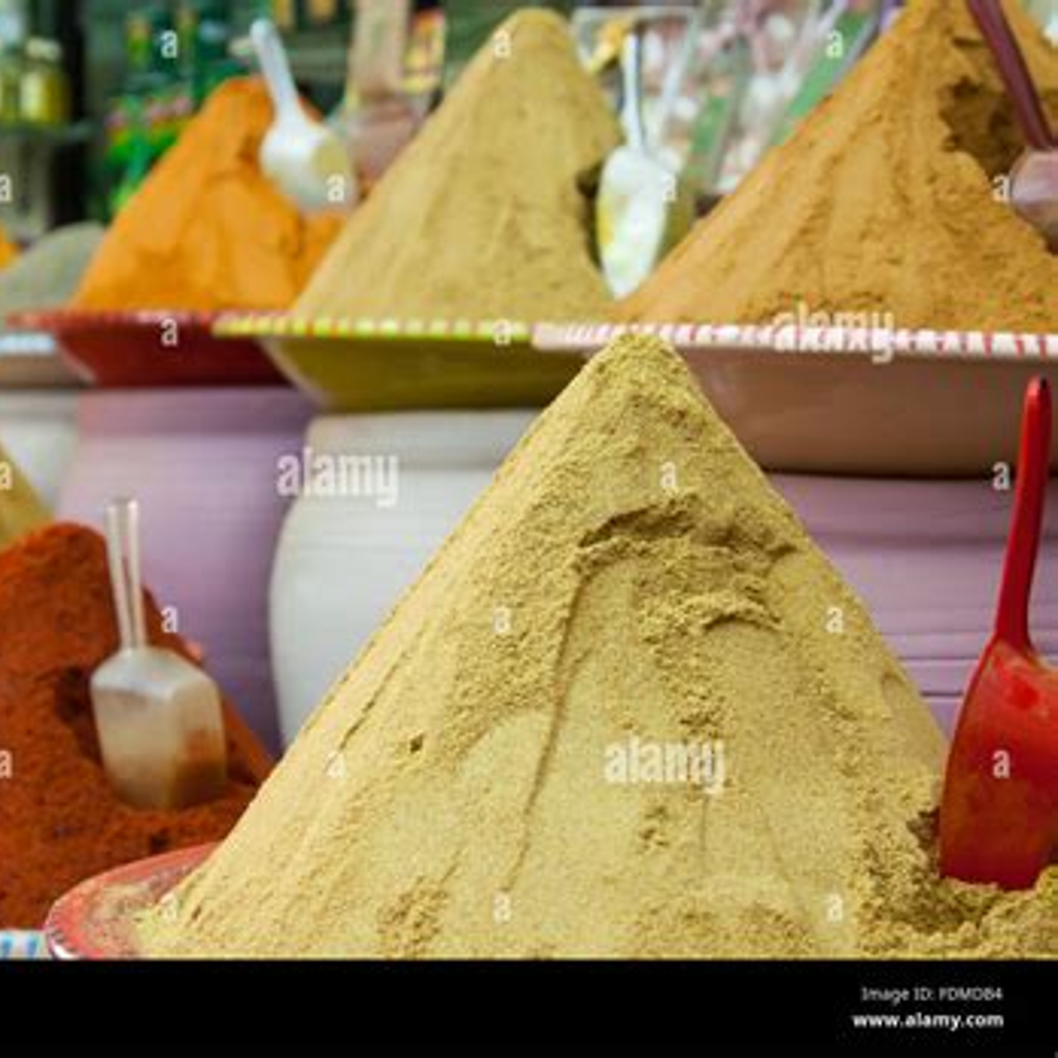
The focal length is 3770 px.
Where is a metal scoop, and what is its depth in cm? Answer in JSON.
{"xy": [153, 697], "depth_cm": 242.5}
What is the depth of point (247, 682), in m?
3.066
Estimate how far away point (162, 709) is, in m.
2.424
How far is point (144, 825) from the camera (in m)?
2.393
